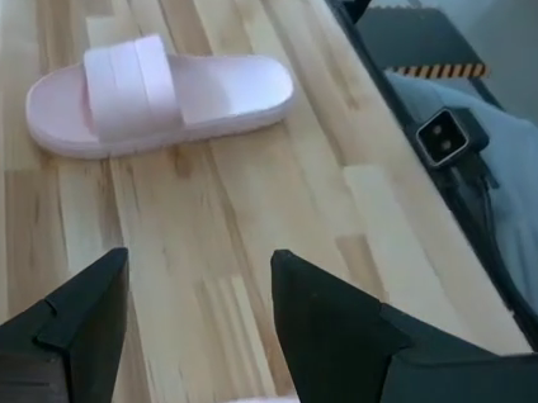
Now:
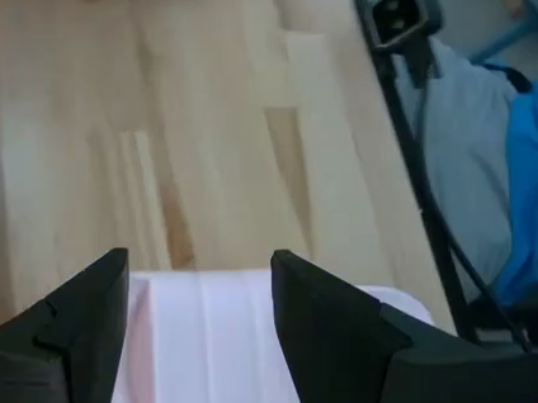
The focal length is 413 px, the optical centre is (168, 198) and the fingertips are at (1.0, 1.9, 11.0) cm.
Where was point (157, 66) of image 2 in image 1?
[241, 219]
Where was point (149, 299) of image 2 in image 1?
out of view
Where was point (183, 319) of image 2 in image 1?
out of view
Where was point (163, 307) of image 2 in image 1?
out of view
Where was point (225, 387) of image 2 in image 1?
out of view
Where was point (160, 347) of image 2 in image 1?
out of view
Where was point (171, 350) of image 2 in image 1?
out of view
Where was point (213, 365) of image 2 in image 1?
out of view
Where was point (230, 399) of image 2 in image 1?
out of view
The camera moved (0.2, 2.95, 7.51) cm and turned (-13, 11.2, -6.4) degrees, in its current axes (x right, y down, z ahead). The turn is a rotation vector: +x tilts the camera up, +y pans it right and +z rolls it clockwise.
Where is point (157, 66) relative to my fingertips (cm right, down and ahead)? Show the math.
Same point in image 1: (241, 219)
Lens distortion: small
With the camera's turn undone = (241, 219) rotated by (13, -11.2, 6.4) degrees = (162, 128)
Parallax in y = 128 - 66 = 62 px
Pixels from centre = 128 - 198 = -70 px
Depth = (focal length * move down - pixels from centre * move ahead) / parallax = (413 * 2.95 - (-70) * 7.51) / 62 = (1218.35 - (-525.7)) / 62 = 1744.05 / 62 = 28.1 cm
Right of the camera = (x - centre x) * depth / focal length = (157 - 168) * 28.1 / 413 = -0.7 cm
Down from the camera = (y - centre y) * depth / focal length = (66 - 198) * 28.1 / 413 = -9.0 cm
Offset = (right, down, depth) - fingertips = (-0.7, -9.0, 28.1) - (1.0, 1.9, 11.0) = (-1.7, -10.9, 17.1) cm
Is that point where the fingertips would close? no
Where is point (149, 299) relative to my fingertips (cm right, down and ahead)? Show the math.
Same point in image 1: out of view, so can't triangulate
Depth by eye ~ 19.8 cm
Right of the camera = (x - centre x) * depth / focal length = (149 - 168) * 19.8 / 413 = -0.9 cm
Down from the camera = (y - centre y) * depth / focal length = (299 - 198) * 19.8 / 413 = 4.8 cm
Offset = (right, down, depth) - fingertips = (-0.9, 4.8, 19.8) - (1.0, 1.9, 11.0) = (-1.9, 2.9, 8.8) cm
Is that point where the fingertips would close? no
